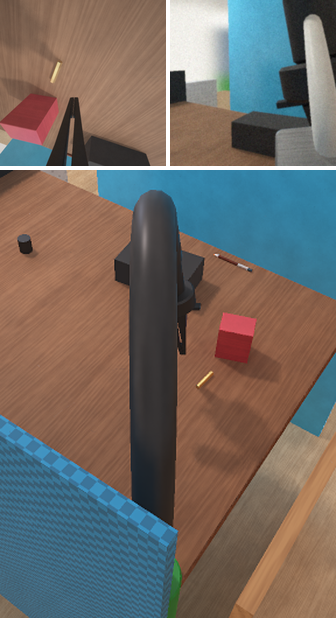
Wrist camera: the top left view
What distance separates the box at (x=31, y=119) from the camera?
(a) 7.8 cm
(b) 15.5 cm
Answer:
b
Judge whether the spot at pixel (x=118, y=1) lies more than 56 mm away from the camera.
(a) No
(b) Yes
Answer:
b
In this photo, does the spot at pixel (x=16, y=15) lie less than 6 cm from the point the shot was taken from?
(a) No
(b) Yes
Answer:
a
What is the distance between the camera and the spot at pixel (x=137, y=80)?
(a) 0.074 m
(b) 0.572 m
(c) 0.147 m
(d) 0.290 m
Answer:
c
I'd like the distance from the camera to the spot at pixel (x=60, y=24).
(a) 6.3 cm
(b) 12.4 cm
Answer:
b
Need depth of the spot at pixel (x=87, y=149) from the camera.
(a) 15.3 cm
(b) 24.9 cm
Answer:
b
